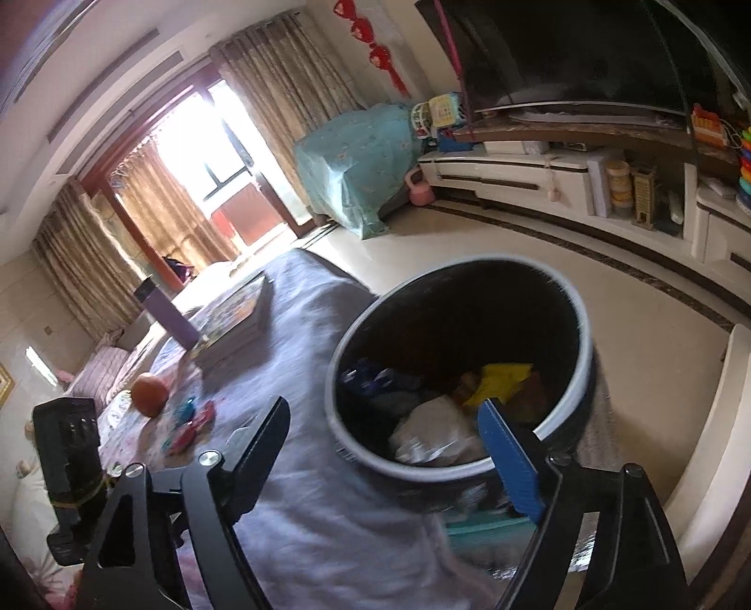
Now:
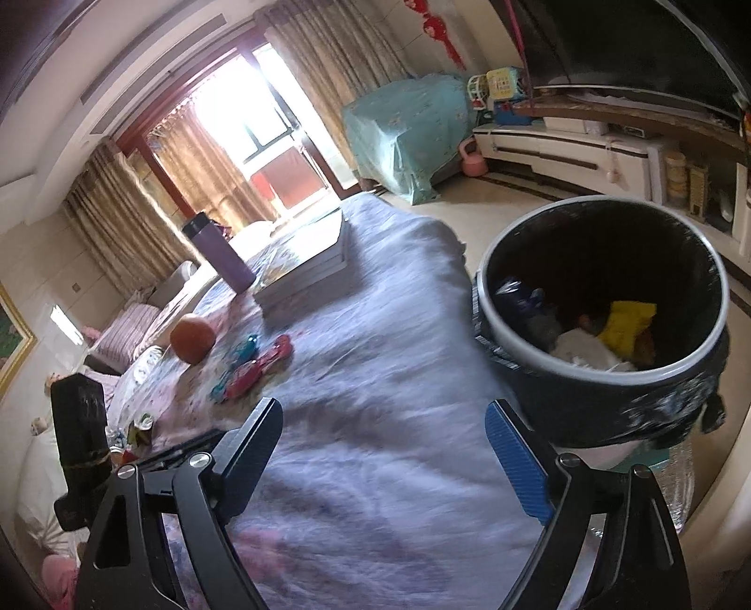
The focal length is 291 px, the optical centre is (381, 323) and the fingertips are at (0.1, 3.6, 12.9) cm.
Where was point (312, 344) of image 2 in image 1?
[227, 411]
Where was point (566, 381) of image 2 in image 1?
[380, 475]
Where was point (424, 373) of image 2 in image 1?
[289, 445]
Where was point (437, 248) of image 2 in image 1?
[327, 320]
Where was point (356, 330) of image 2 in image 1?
[253, 402]
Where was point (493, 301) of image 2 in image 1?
[336, 389]
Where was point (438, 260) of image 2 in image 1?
[323, 334]
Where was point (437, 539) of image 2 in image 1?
[286, 569]
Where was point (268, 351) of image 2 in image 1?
[200, 414]
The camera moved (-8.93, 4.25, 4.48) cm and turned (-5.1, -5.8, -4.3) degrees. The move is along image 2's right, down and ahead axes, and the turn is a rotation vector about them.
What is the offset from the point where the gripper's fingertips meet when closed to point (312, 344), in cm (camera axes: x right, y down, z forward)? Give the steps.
In image 1: (227, 411)
Lens distortion: too large to triangulate
Depth by eye ≈ 28.3 cm
Right of the camera = (x − centre x) × depth ÷ focal length = (312 − 381) × 28.3 ÷ 291 = -6.7 cm
Down from the camera = (y − centre y) × depth ÷ focal length = (344 − 323) × 28.3 ÷ 291 = 2.0 cm
Offset = (right, down, depth) − fingertips = (-6.7, 2.0, 28.3) − (0.1, 3.6, 12.9) = (-6.8, -1.6, 15.4) cm
Between the fingers? no
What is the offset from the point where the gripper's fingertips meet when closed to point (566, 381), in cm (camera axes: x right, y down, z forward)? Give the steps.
In image 1: (380, 475)
Lens distortion: too large to triangulate
Depth by eye ≈ 12.2 cm
Right of the camera ≈ 9.3 cm
Down from the camera ≈ 2.9 cm
Offset = (right, down, depth) − fingertips = (9.3, 2.9, 12.2) − (0.1, 3.6, 12.9) = (9.2, -0.7, -0.7) cm
Between the fingers? no
